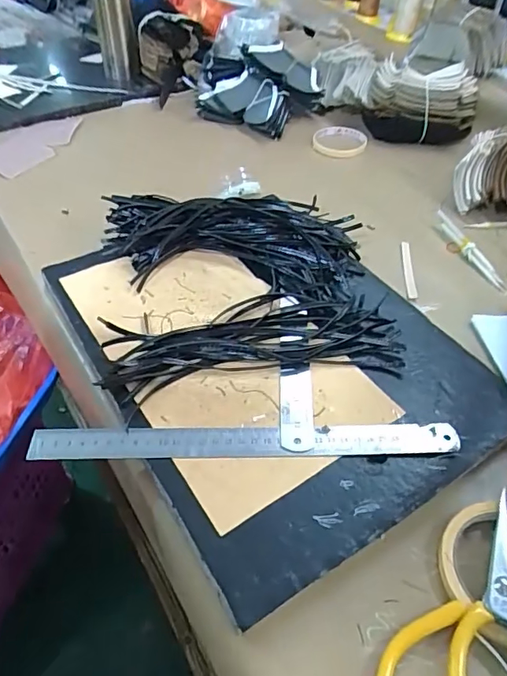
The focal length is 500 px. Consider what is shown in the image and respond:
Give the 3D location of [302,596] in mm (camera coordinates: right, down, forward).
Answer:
(33, 172, 334)

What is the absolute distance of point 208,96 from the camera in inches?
32.30

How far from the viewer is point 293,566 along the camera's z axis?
1.062ft

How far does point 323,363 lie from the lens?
0.443m

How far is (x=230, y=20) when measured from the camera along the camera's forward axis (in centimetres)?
89.0

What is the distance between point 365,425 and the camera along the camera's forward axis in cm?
39.7

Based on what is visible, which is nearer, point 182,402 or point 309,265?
point 182,402

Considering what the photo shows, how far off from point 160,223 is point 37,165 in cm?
32.4

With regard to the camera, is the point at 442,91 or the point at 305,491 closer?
the point at 305,491

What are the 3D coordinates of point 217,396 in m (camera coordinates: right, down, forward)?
(-0.030, 0.049, 0.418)

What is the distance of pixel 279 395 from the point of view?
1.376ft

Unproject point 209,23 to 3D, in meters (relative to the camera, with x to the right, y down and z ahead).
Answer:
(-0.084, -0.595, 0.946)

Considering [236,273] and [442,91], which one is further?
[442,91]

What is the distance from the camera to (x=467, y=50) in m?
0.774

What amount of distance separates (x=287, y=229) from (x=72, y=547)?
0.848 m

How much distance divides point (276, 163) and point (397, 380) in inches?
18.04

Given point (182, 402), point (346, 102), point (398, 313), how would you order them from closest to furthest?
point (182, 402) → point (398, 313) → point (346, 102)

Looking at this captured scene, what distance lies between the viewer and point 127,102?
87.0 centimetres

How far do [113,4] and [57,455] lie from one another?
2.646ft

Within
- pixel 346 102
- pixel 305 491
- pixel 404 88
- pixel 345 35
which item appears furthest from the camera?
pixel 345 35

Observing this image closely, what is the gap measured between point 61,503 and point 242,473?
0.862 m

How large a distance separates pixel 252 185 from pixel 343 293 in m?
0.198

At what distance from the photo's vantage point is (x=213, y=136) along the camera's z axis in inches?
32.49
